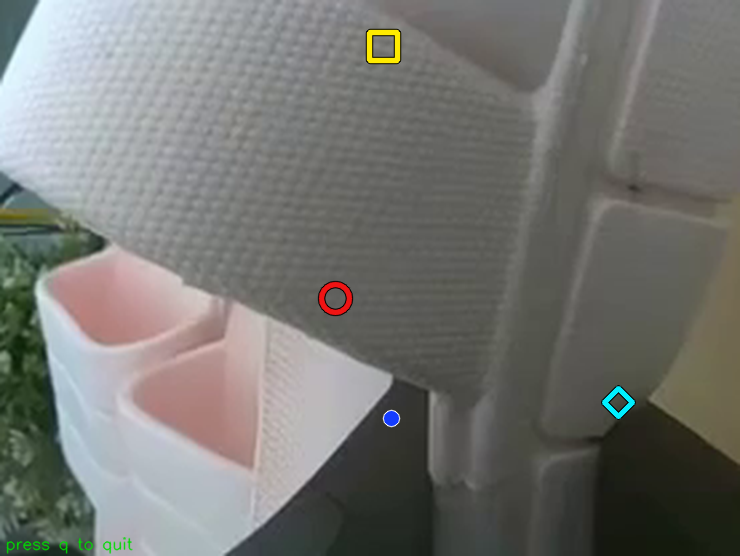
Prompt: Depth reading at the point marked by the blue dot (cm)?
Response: 9.0 centimeters

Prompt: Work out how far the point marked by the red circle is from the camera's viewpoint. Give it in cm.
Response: 7.6 centimeters

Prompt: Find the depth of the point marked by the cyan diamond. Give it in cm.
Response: 8.9 centimeters

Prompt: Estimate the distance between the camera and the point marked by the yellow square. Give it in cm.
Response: 7.4 centimeters

